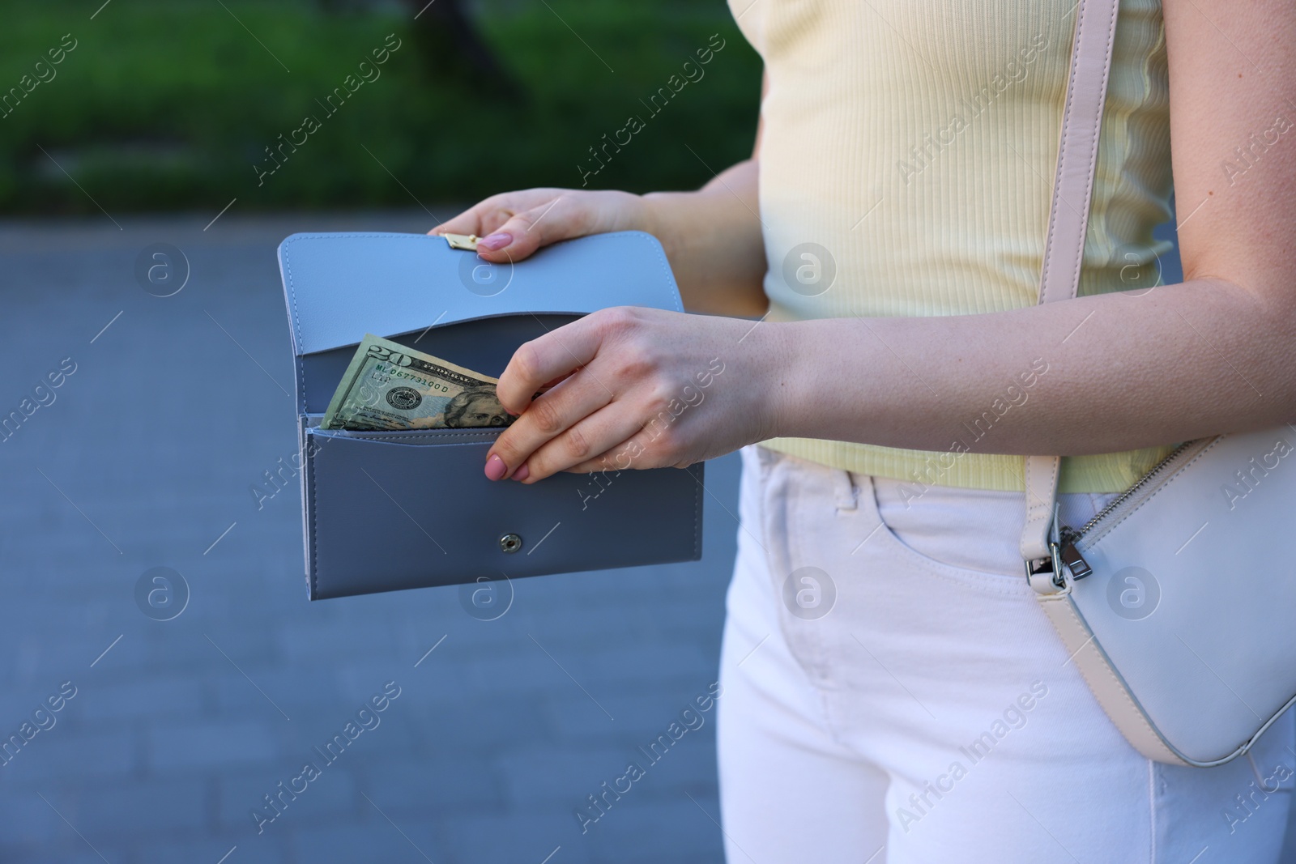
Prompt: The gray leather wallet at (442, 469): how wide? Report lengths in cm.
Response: 21.4cm

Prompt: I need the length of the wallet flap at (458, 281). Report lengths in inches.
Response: 7.6in

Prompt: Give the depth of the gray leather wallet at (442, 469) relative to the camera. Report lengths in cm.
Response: 87.0cm

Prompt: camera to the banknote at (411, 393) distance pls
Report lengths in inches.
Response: 33.7in

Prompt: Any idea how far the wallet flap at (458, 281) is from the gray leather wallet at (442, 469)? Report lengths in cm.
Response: 10.1cm

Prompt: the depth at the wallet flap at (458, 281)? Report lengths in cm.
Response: 90.5cm

